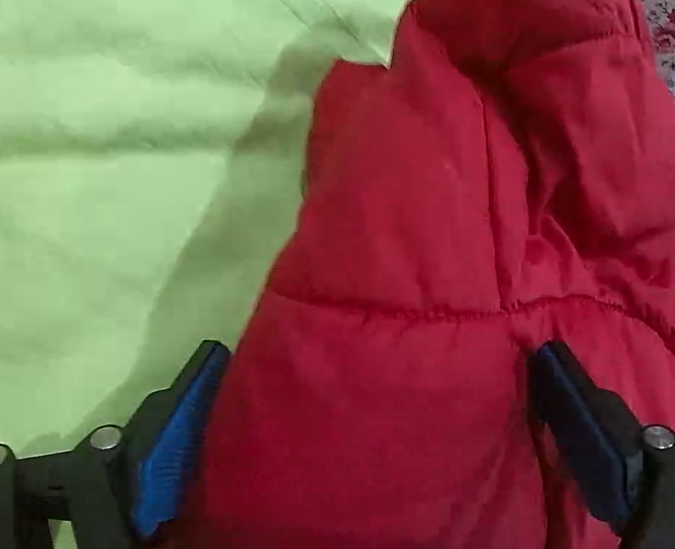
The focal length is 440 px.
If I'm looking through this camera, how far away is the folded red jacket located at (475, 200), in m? The camera is 0.112 meters from the folded red jacket located at (475, 200).
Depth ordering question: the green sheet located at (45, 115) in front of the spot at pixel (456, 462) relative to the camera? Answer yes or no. no
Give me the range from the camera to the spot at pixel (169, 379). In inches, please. The camera is 5.2 inches from the spot at pixel (169, 379).
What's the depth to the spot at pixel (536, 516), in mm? The depth is 93 millimeters.
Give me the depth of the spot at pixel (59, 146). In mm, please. That's 125 millimeters.
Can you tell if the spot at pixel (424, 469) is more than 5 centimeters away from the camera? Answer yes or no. yes
